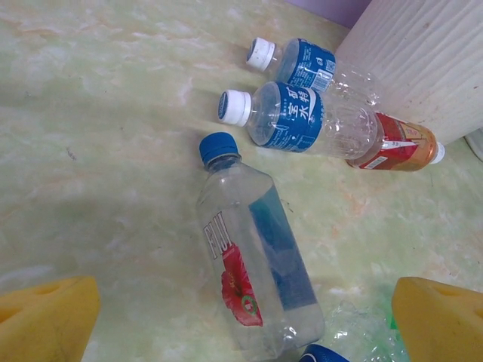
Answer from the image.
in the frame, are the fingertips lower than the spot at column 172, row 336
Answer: no
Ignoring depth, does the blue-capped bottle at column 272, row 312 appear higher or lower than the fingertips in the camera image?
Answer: lower
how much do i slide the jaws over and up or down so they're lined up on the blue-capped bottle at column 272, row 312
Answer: right 1.6 centimeters / down 7.9 centimeters
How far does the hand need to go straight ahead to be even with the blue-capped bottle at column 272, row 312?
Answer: roughly 4.5 centimeters
